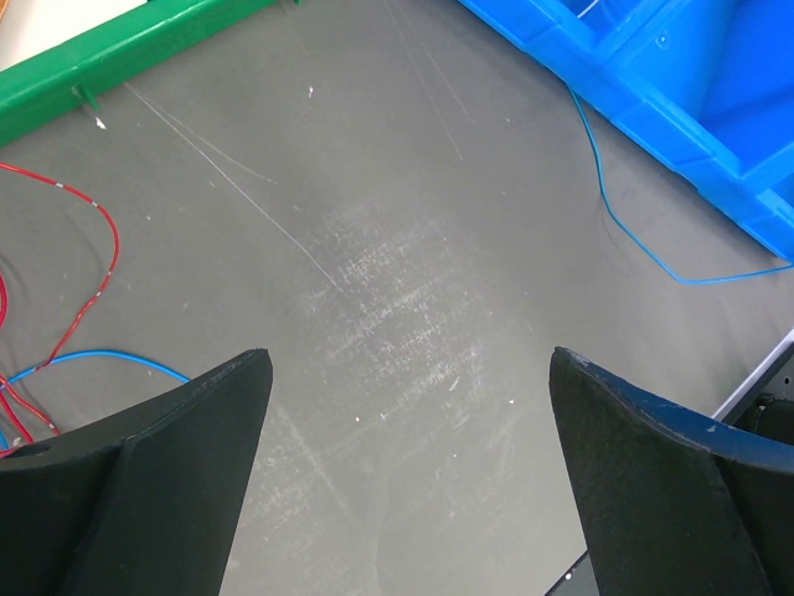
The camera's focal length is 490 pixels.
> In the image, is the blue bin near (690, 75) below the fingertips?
No.
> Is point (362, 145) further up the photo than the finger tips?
Yes.
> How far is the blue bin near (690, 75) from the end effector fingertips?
41.6 cm in a straight line.
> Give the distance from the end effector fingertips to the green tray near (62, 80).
Estimated at 17.4 cm.
